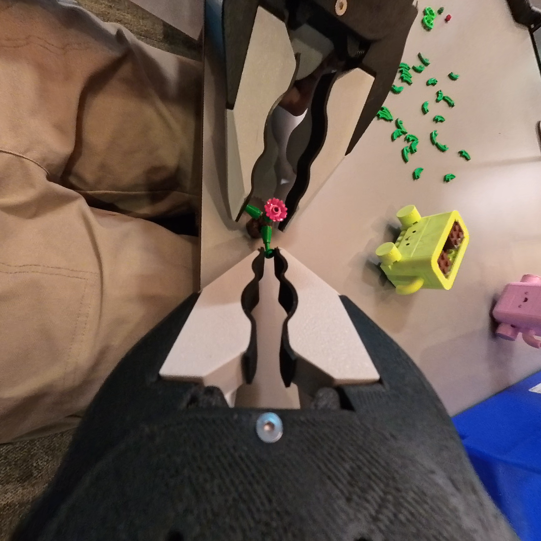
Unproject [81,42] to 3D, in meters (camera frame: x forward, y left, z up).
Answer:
(0.201, 0.167, 0.202)

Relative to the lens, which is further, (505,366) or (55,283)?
(505,366)

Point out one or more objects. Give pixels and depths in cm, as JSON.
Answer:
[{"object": "pink blocky lego animal", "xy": [518, 313], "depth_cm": 22.6}]

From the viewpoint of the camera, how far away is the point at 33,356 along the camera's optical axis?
156 mm

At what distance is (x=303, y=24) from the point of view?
0.349 feet

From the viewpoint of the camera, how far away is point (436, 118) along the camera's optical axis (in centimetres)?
27.4

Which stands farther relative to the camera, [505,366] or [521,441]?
[505,366]

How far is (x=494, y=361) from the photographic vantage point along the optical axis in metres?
0.239

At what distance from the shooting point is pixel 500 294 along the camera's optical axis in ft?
0.861

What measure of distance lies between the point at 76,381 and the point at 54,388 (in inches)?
0.51

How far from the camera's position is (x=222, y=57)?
0.621 ft

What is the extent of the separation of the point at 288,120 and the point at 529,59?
541 mm

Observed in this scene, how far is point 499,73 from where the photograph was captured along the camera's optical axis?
0.354 m

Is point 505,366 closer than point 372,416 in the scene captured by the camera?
No

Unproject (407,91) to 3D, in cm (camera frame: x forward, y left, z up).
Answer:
(26.8, -16.2, 21.0)

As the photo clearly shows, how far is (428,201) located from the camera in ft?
0.813

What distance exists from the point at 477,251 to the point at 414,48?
0.874 ft

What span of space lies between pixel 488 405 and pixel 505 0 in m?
0.681
